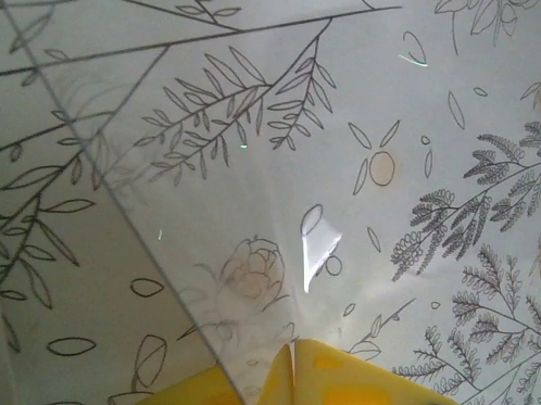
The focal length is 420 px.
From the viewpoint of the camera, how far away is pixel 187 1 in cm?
7.9

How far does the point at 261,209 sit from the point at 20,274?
0.046 metres

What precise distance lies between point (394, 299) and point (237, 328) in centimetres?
4.9

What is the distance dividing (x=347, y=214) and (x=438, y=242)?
3.9 centimetres

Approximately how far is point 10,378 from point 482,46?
0.476 ft

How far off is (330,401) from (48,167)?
6.1 cm

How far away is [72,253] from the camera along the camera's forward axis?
0.237ft

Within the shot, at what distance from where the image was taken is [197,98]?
82 millimetres

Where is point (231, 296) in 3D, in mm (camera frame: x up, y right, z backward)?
(-20, -8, -89)

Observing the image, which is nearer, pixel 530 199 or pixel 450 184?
pixel 450 184

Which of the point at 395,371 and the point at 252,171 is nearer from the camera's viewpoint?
the point at 252,171

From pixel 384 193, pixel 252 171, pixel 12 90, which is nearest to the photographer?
pixel 12 90

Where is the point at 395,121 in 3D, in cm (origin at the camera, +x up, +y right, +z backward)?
(2.2, 3.3, -11.1)

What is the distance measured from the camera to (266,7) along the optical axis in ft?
0.287

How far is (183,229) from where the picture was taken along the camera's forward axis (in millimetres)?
82

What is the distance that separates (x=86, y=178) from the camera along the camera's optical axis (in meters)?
0.073

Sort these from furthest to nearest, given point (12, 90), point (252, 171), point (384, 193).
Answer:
1. point (384, 193)
2. point (252, 171)
3. point (12, 90)

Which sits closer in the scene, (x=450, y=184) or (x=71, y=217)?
(x=71, y=217)

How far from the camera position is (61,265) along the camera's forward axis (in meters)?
0.072

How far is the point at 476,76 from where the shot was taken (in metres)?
0.128

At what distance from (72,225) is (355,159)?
0.214ft

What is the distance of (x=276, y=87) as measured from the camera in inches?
3.57

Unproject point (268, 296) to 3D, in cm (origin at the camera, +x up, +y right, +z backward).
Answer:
(-2.1, 0.0, -9.5)
